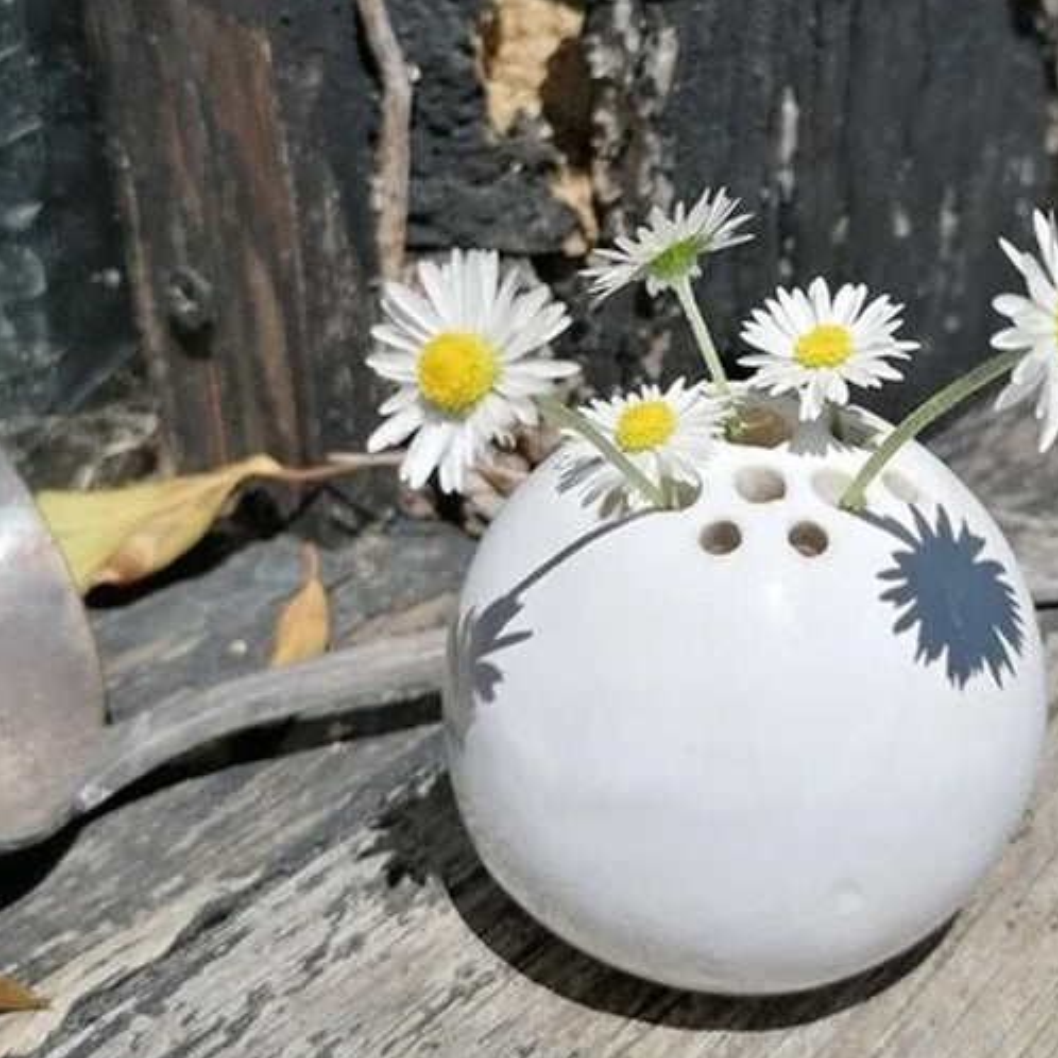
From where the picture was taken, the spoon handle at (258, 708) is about 17.7 inches away.
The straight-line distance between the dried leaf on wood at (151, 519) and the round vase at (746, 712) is 6.3 inches.
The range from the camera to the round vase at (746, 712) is 14.7 inches.
